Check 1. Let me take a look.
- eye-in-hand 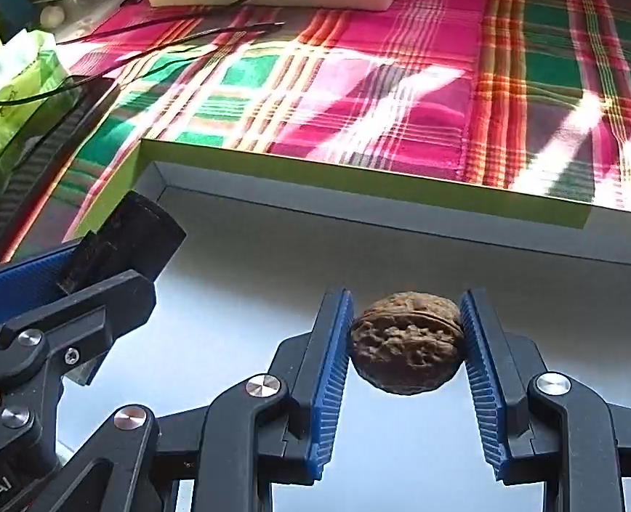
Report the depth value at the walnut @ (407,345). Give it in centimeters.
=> 10.2 cm
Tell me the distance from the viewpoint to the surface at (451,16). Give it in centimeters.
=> 28.1 cm
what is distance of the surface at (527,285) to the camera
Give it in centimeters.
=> 16.2 cm
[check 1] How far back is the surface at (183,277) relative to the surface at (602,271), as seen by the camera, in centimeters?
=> 4.2 cm
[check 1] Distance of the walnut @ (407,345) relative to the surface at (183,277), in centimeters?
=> 12.5 cm
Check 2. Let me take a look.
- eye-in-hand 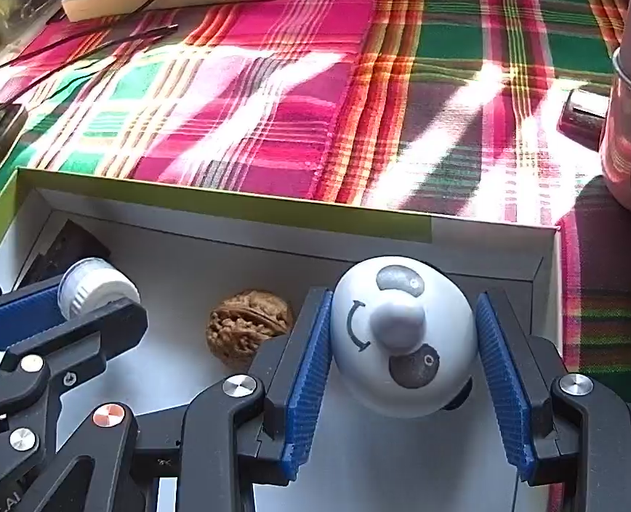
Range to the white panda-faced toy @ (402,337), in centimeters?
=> 10.4 cm
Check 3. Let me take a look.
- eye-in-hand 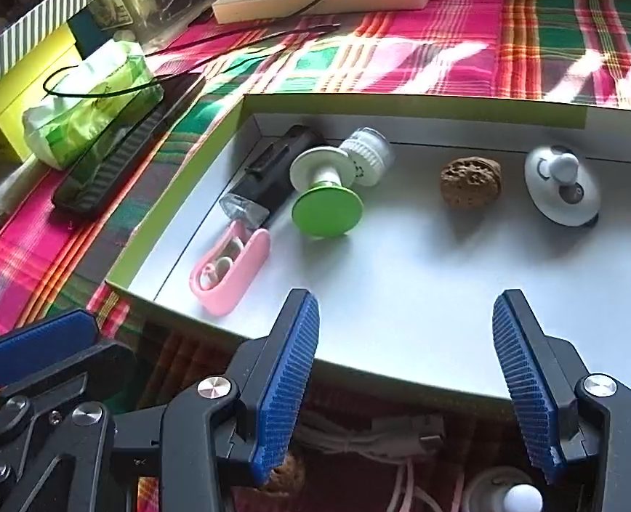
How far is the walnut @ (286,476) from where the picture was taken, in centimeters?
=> 14.1 cm
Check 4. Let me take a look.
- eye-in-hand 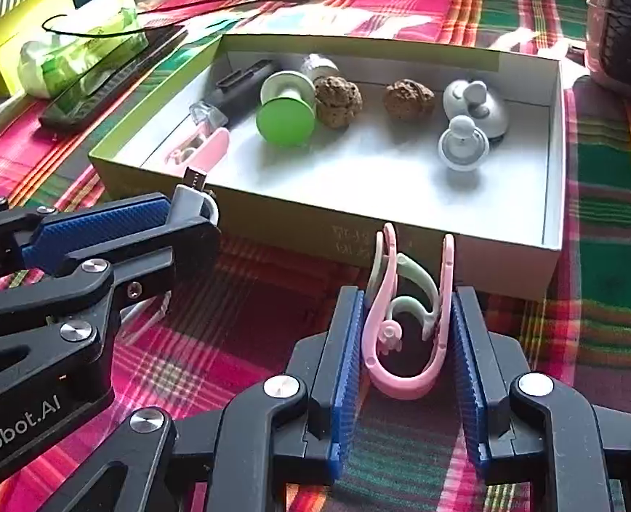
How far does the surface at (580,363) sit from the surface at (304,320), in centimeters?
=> 11.2 cm
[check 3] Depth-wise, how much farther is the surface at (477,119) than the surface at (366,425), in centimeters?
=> 4.7 cm
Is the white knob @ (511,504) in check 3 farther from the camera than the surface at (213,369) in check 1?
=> no
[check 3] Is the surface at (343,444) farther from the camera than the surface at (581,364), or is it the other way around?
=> the surface at (343,444)
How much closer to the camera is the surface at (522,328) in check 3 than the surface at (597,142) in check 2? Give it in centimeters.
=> 6.9 cm
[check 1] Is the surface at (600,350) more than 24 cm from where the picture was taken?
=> no
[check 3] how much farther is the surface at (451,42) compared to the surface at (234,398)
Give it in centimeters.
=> 22.0 cm
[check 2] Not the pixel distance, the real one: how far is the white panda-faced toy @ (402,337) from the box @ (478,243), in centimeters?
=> 4.3 cm
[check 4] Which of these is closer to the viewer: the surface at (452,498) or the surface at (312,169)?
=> the surface at (452,498)
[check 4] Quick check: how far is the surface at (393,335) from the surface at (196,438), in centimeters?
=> 5.6 cm
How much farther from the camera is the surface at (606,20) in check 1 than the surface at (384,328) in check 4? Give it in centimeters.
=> 14.5 cm
